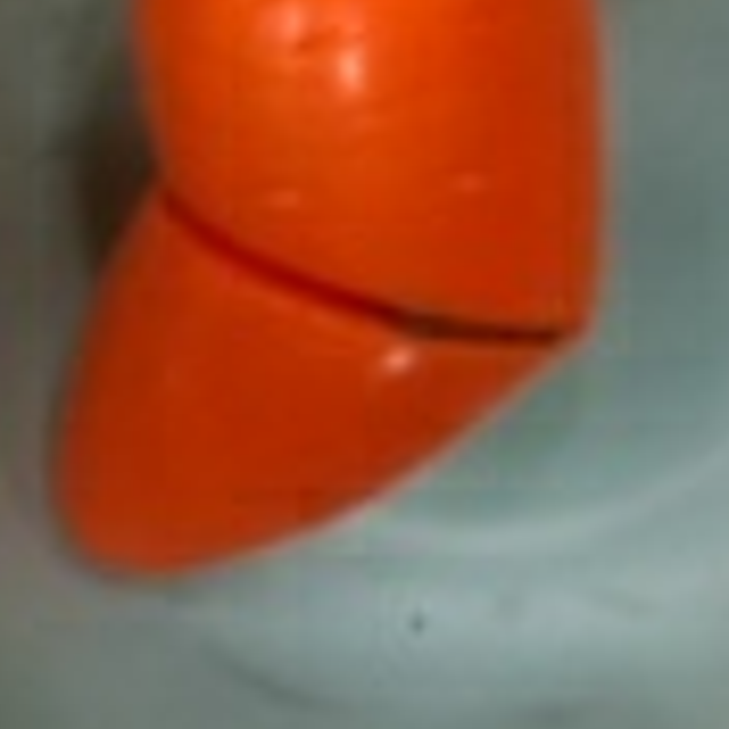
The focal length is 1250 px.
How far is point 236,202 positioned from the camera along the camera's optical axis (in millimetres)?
91

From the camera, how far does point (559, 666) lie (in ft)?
0.445

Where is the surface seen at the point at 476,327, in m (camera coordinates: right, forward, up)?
(0.009, 0.096, 0.003)

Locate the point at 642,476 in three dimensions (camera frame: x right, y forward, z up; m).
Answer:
(0.030, 0.136, -0.012)

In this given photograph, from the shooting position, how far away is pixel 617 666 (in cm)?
13.5

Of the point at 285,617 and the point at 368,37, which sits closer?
the point at 368,37

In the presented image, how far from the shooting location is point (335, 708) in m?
0.133

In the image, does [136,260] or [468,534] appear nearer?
[136,260]

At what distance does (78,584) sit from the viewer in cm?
12.4

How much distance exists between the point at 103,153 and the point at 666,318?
0.193 feet

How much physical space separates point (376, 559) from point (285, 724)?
20 mm

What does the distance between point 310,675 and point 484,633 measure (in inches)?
0.76

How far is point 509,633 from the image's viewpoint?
0.447 ft

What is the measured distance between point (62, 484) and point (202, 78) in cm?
4.4

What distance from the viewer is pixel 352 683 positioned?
134mm

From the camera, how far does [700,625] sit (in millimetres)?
134

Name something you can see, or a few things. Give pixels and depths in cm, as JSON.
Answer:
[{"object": "pale teal bowl", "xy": [666, 617], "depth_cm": 13.5}, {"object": "orange toy carrot", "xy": [343, 186], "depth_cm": 8.9}]
